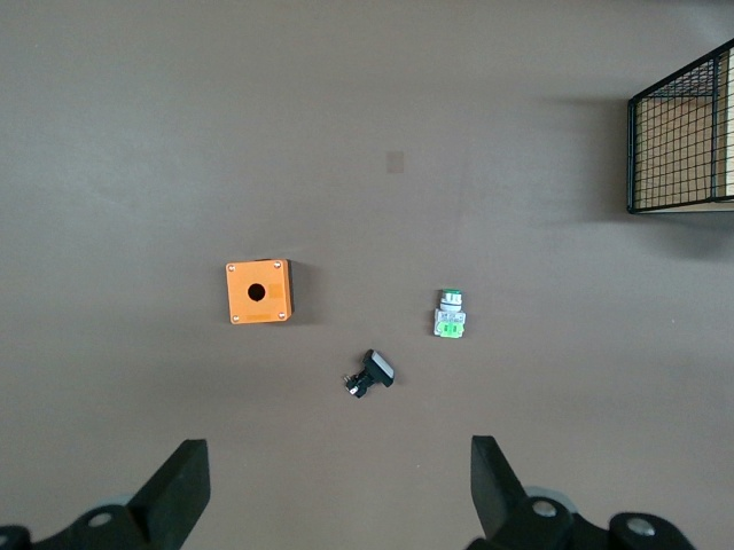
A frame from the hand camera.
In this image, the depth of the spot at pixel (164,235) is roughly 60.9 centimetres.
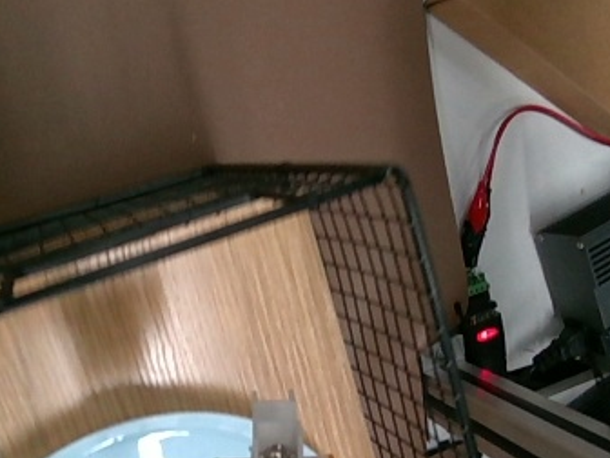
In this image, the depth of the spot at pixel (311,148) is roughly 48.7 centimetres.
